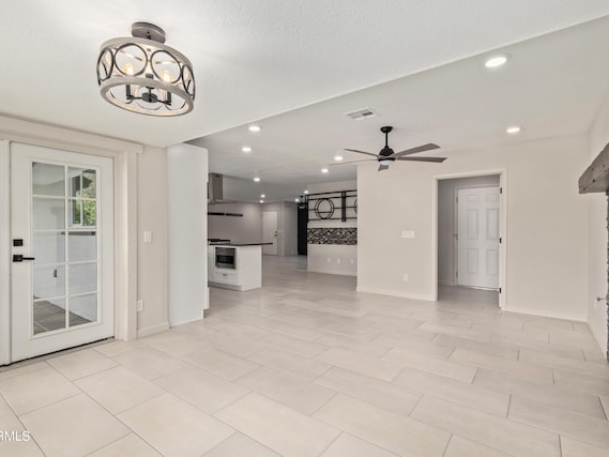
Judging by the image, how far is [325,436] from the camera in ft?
6.12

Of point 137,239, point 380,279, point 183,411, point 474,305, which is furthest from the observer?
point 380,279

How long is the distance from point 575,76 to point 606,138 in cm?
93

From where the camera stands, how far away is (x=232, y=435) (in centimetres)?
186

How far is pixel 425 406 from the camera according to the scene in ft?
7.20

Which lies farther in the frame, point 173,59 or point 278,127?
point 278,127

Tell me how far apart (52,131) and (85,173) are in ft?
1.67

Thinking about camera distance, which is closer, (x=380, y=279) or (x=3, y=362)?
(x=3, y=362)

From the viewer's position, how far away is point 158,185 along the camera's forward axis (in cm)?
372

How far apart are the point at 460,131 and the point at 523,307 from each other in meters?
2.70

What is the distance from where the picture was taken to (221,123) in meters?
2.87

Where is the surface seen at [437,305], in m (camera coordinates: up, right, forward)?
(-1.21, 2.08, 5.03)

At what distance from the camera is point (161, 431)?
6.17ft

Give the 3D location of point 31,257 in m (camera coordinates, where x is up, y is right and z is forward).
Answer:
(-0.27, -2.52, 2.84)

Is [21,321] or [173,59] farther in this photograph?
[21,321]

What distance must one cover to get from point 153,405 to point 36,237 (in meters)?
2.01

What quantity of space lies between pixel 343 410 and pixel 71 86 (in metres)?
2.86

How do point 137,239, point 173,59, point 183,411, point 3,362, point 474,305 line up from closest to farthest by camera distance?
point 173,59, point 183,411, point 3,362, point 137,239, point 474,305

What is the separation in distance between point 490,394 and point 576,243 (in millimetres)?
3122

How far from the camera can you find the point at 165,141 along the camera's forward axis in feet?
11.4

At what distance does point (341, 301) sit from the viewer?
5318mm

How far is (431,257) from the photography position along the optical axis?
5.39 m

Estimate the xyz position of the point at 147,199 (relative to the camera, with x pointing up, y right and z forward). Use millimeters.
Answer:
(335, -1824, 3601)
